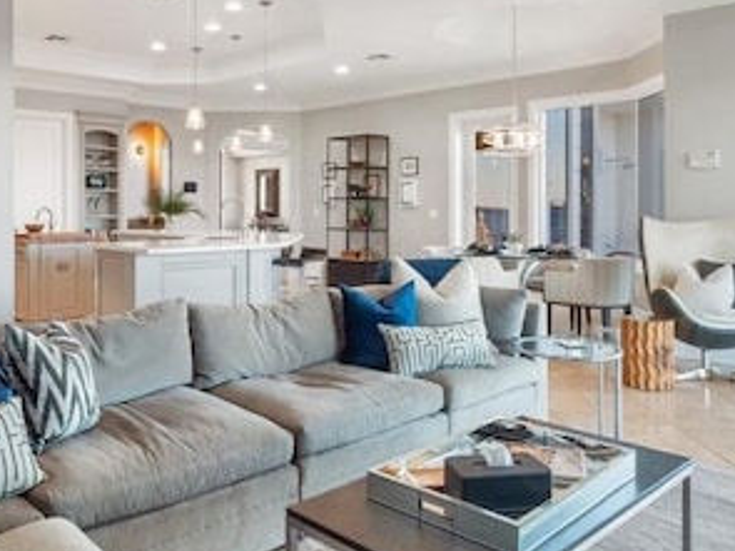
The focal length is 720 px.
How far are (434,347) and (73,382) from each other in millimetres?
1673

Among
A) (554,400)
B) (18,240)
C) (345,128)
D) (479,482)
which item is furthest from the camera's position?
(345,128)

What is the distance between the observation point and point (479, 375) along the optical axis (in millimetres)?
3462

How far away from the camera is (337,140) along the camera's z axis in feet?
33.2

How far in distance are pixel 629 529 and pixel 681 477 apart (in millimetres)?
567

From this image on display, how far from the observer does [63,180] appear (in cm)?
870

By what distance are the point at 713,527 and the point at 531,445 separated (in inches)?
42.4

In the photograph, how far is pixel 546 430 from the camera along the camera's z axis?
8.59 feet

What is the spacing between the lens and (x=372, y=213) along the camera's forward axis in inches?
395

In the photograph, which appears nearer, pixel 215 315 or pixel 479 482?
pixel 479 482

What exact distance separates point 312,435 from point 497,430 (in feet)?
2.18

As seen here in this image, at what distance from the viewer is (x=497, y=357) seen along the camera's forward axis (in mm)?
3727

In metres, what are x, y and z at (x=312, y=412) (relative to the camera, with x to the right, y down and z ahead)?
(-0.22, 0.51, 2.77)

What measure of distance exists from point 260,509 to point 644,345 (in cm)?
343

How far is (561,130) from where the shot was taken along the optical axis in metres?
9.01

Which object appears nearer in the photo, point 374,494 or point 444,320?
point 374,494

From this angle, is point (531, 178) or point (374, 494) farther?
point (531, 178)

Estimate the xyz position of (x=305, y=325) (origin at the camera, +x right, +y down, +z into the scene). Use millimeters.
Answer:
(-318, 225, 3480)

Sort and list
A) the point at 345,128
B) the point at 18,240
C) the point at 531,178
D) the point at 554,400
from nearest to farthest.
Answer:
the point at 554,400 → the point at 18,240 → the point at 531,178 → the point at 345,128

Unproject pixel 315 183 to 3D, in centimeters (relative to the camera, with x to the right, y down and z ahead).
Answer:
(-83, -142, 1058)

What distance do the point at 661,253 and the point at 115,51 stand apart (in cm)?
613

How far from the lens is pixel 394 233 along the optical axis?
985 cm

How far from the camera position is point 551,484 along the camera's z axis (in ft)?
6.88
